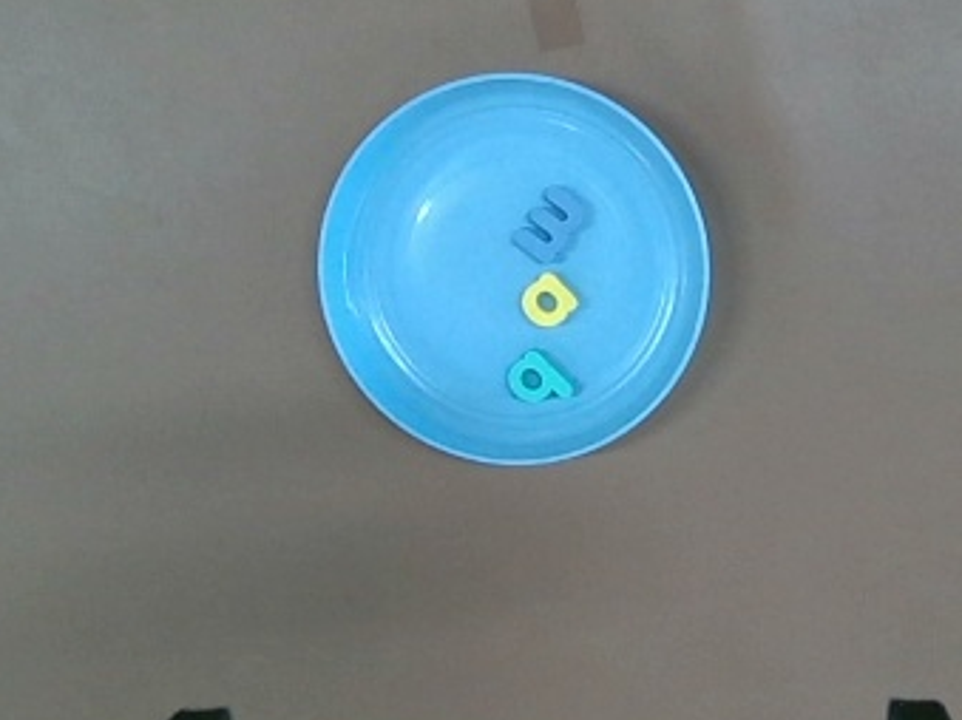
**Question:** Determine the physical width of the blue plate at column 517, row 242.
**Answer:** 19.7 centimeters, roughly.

